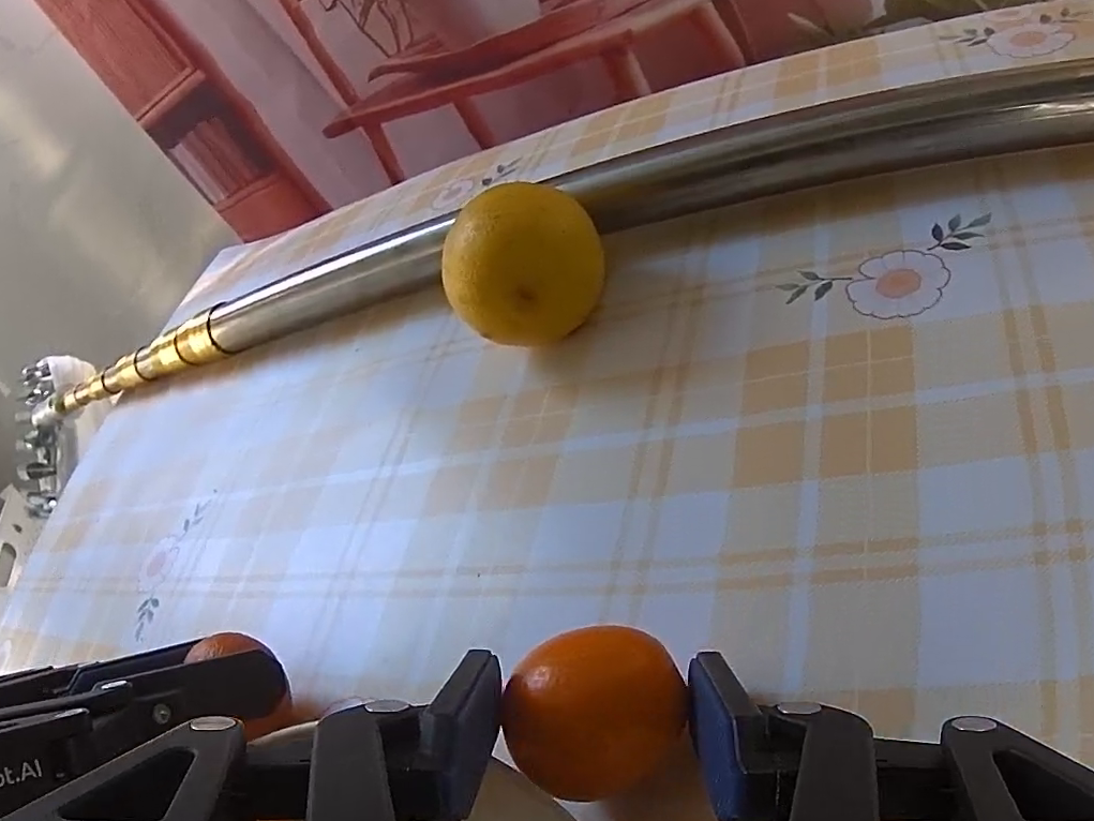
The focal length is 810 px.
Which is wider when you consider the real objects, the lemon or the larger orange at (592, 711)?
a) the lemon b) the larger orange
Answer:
a) the lemon
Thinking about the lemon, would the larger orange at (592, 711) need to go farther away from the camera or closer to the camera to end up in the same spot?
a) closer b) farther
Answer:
b) farther
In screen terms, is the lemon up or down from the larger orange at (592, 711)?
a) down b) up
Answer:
b) up
